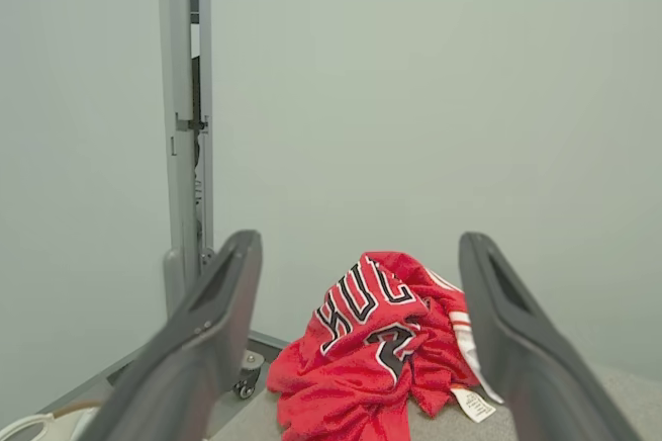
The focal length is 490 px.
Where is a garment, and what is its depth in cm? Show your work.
Location: (377, 354)
Edges: (309, 319), (433, 414)
Apparent size = √((433 - 309)² + (414 - 319)²) = 156 px
True size ≈ 13.3 cm
Depth = focal length · true size / apparent size = 490 · 13.3 / 156 = 41.8 cm
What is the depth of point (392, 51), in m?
0.750
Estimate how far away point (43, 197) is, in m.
0.680
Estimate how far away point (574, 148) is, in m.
0.681
